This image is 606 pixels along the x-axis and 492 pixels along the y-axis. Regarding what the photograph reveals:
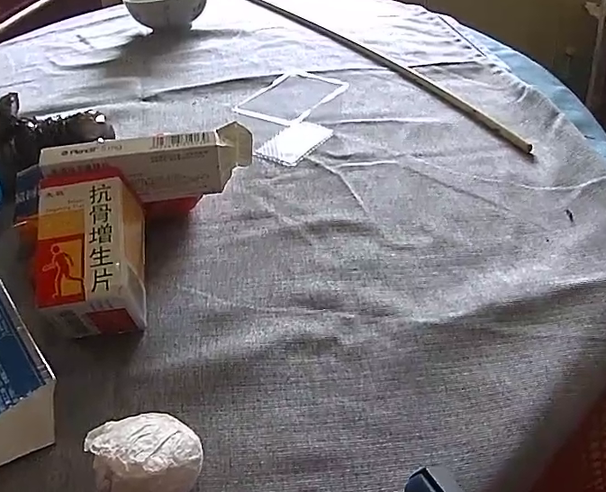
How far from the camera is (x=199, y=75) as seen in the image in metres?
0.562

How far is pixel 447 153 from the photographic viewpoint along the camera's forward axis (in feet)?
1.432

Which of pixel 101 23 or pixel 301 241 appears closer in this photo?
pixel 301 241

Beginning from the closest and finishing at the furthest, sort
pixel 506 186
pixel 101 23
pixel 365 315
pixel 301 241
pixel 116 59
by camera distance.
pixel 365 315 → pixel 301 241 → pixel 506 186 → pixel 116 59 → pixel 101 23

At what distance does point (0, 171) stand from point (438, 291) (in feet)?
1.092

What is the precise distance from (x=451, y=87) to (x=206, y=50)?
28.3 cm

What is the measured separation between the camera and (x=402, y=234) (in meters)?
0.358

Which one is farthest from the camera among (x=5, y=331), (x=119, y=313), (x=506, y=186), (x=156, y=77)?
(x=156, y=77)

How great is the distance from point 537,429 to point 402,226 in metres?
0.163

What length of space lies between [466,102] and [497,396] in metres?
0.331

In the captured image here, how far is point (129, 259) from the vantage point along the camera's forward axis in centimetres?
27.8

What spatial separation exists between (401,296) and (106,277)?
16.4cm

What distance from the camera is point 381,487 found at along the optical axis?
227mm

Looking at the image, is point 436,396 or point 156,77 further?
point 156,77

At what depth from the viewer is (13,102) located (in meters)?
0.384

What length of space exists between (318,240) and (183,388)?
5.32 inches

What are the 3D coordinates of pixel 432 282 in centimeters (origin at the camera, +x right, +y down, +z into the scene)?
(7.8, 2.0, 32.6)

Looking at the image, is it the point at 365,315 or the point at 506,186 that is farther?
the point at 506,186

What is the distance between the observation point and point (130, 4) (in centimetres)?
64.6

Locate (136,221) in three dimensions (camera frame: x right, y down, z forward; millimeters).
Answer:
(-95, -15, 310)

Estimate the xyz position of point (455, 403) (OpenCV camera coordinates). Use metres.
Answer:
(0.078, 0.074, 0.259)

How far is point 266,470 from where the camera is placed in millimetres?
234

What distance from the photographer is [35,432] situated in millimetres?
227
